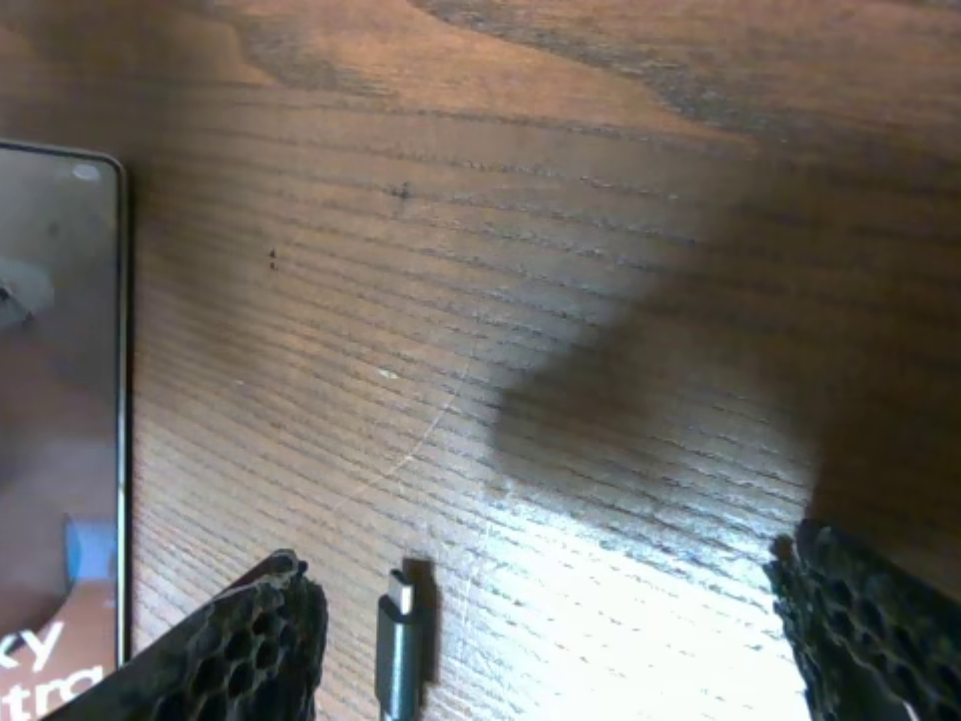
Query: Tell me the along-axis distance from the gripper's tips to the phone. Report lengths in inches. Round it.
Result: about 3 in
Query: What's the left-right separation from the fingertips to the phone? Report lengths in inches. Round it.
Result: 5 in left
